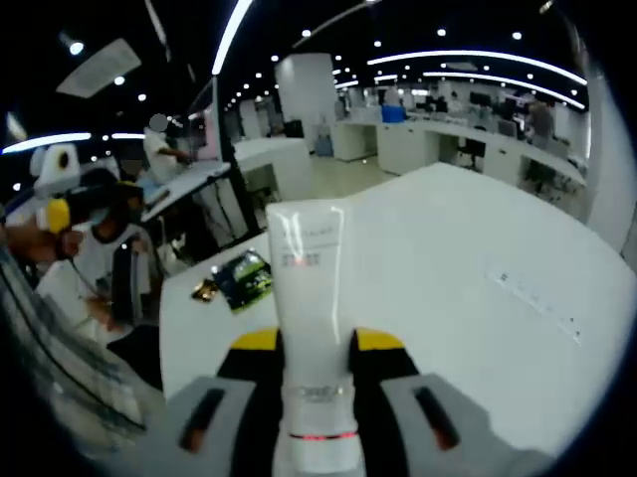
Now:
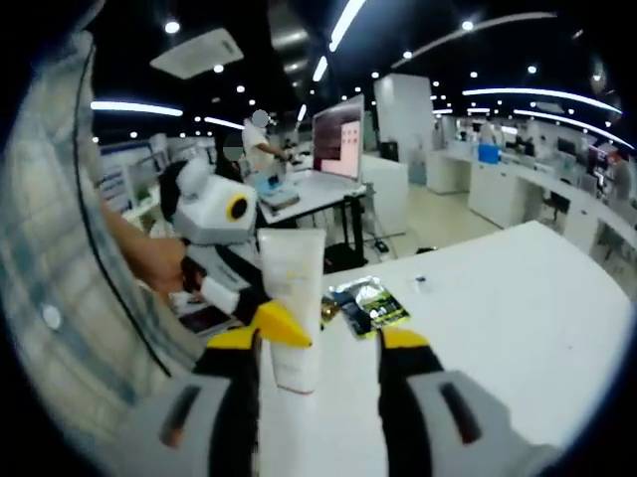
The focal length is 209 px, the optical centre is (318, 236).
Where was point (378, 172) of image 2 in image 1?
[276, 151]
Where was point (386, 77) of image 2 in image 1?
[286, 58]
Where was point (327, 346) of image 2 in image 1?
[207, 326]
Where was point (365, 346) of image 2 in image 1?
[240, 319]
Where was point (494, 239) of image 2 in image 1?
[388, 187]
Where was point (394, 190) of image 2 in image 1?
[296, 165]
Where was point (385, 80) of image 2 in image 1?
[285, 62]
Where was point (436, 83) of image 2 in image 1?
[338, 58]
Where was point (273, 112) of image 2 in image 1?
[177, 115]
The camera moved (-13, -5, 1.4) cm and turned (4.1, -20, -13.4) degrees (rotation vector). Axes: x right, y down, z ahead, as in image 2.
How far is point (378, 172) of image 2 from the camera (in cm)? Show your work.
Match in image 1: (276, 151)
Lens distortion: too large to triangulate
Depth by eye ≈ 177.7 cm
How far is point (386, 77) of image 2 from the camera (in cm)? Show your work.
Match in image 1: (286, 58)
Lens distortion: too large to triangulate
Depth by eye ≈ 332.1 cm
